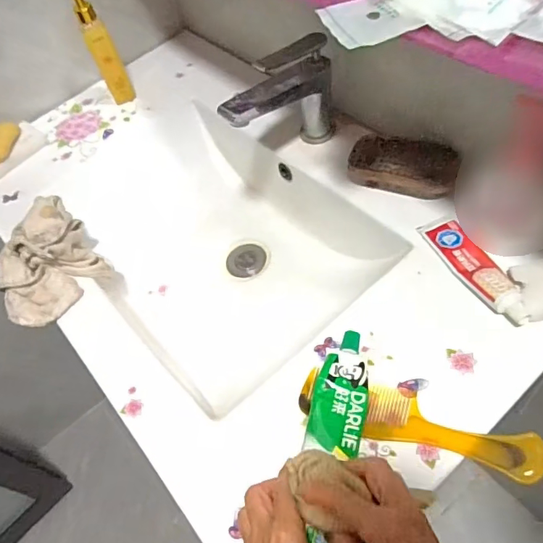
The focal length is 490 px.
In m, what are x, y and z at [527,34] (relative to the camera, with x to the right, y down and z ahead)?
(0.179, -0.166, 0.345)

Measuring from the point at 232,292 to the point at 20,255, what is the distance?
0.29 metres

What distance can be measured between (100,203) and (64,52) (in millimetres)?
290

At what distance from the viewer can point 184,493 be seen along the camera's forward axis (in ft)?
1.45

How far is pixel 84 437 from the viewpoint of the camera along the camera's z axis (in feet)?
4.29

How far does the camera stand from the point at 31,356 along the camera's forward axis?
4.041ft

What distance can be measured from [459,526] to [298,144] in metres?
1.00

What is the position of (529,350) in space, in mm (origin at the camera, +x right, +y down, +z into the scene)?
(239, 73, 458)

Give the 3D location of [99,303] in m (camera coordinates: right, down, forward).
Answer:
(-0.203, 0.038, 0.582)

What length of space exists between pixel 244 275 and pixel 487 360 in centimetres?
38.0

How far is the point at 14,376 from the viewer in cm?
120.5

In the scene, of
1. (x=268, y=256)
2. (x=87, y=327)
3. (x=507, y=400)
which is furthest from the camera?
(x=268, y=256)

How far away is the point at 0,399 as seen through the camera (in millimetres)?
1186

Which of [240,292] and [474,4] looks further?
[240,292]

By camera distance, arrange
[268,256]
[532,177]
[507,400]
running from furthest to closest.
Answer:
1. [268,256]
2. [532,177]
3. [507,400]

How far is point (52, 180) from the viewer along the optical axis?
742 millimetres

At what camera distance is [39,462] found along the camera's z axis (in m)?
1.25

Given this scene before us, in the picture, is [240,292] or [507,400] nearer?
[507,400]

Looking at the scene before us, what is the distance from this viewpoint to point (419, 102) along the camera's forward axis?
0.59 m

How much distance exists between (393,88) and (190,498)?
50.7 cm

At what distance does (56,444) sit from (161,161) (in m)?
0.89

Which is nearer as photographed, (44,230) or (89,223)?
(44,230)

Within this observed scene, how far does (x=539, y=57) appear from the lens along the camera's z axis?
0.34 metres
